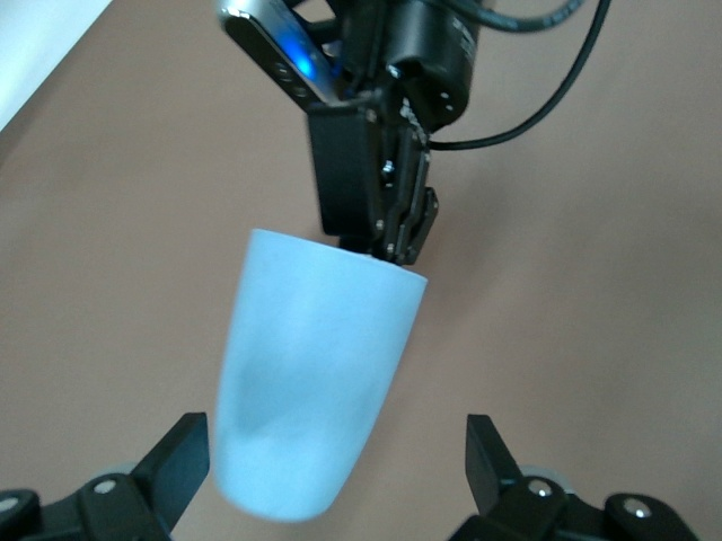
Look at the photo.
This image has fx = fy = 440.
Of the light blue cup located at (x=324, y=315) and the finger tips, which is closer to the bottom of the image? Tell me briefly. The finger tips are nearer the bottom of the image than the light blue cup located at (x=324, y=315).
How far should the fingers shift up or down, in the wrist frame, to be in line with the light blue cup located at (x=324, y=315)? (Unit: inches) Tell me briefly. Looks like 1.6 inches up.
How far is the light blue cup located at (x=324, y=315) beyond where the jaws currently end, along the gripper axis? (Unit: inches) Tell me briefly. 1.6 inches more.
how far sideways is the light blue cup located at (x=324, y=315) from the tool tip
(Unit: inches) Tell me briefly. Best guess: 0.3 inches left.
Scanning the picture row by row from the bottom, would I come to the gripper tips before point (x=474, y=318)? Yes.
